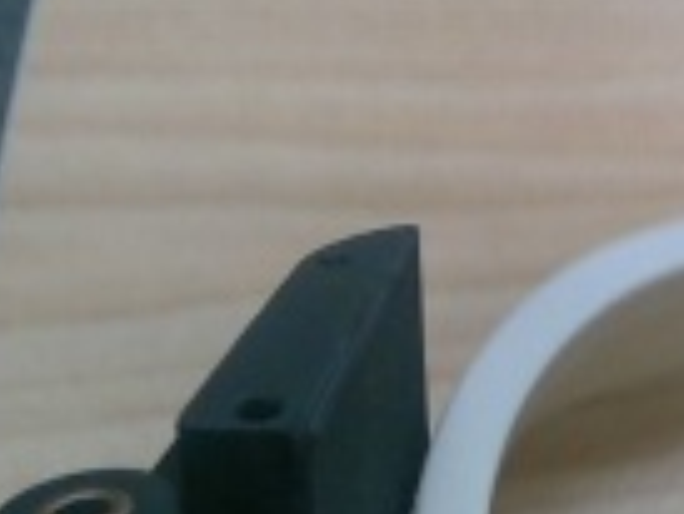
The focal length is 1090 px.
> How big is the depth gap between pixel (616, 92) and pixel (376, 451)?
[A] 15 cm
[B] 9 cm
[B]
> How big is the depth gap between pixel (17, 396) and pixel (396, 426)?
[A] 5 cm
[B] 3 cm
[A]
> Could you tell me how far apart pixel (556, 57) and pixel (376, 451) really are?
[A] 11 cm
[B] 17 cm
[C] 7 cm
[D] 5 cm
[A]
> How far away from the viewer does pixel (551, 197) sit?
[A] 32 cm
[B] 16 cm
[B]
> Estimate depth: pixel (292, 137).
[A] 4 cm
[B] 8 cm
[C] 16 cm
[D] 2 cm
[C]
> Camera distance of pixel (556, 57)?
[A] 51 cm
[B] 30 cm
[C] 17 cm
[C]
